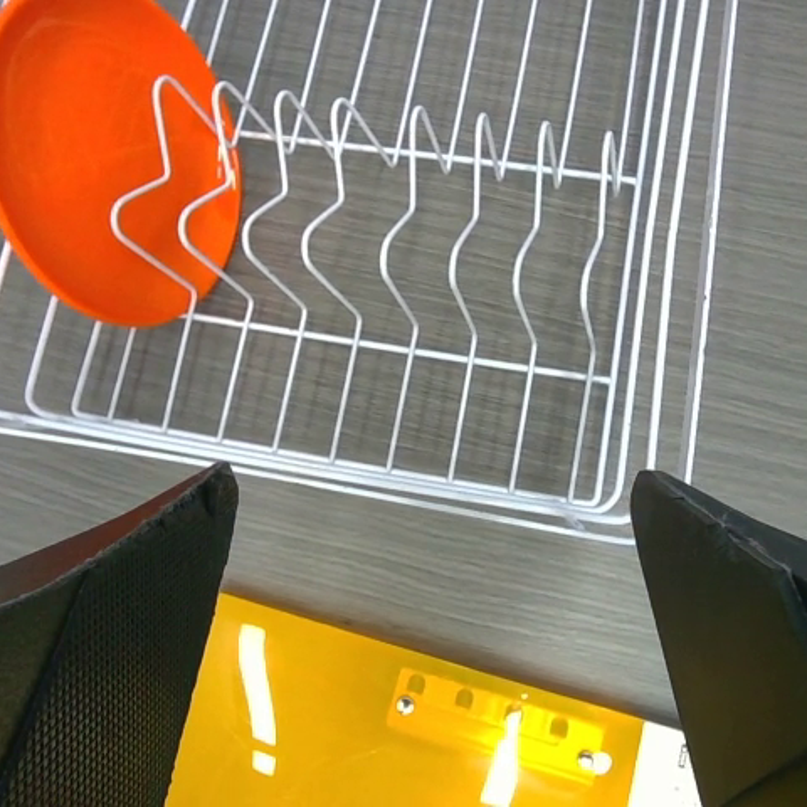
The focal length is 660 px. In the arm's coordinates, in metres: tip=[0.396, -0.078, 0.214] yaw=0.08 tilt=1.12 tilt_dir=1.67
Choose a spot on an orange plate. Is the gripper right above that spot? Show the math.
Orange plate: pixel (68, 68)
Going straight down, the gripper lands at: (460, 532)
Gap right in the picture: about -0.159 m
Gap up in the picture: about 0.185 m
Picture right, in the arm's axes = (cos(yaw), sin(yaw)) = (cos(0.08), sin(0.08)) = (0.997, 0.080)
Picture up, in the arm's axes = (-sin(yaw), cos(yaw)) = (-0.080, 0.997)
Move = gap right * picture right + gap up * picture up = -0.159 * (0.997, 0.080) + 0.185 * (-0.080, 0.997) = (-0.173, 0.172) m
Goal = tip + move = (0.396, -0.078) + (-0.173, 0.172) = (0.223, 0.094) m
Length of the move = sqrt((-0.173)^2 + 0.172^2) = 0.244 m
Lined up (within 0.02 m)? 0.244 >= 0.02, so no
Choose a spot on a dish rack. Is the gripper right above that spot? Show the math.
Dish rack: pixel (432, 327)
Going straight down, the gripper lands at: (460, 532)
Gap right in the picture: about -0.013 m
Gap up in the picture: about 0.110 m
Picture right, in the arm's axes = (cos(yaw), sin(yaw)) = (cos(0.08), sin(0.08)) = (0.997, 0.080)
Picture up, in the arm's axes = (-sin(yaw), cos(yaw)) = (-0.080, 0.997)
Move = gap right * picture right + gap up * picture up = -0.013 * (0.997, 0.080) + 0.110 * (-0.080, 0.997) = (-0.022, 0.109) m
Goal = tip + move = (0.396, -0.078) + (-0.022, 0.109) = (0.374, 0.031) m
Length of the move = sqrt((-0.022)^2 + 0.109^2) = 0.111 m
Lined up (within 0.02 m)? 0.111 >= 0.02, so no
